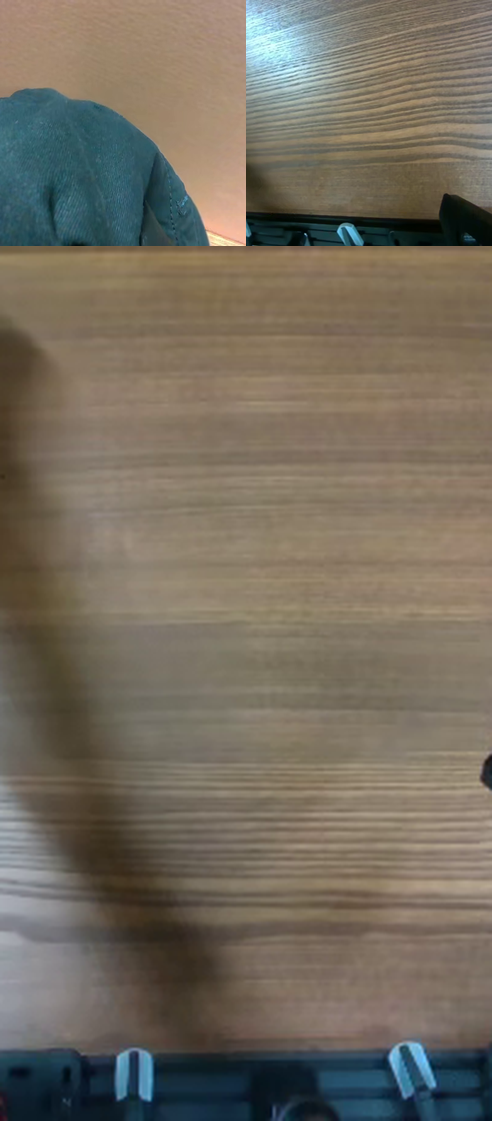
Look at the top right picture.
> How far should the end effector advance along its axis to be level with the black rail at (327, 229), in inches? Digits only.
6
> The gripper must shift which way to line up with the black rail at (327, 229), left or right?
left
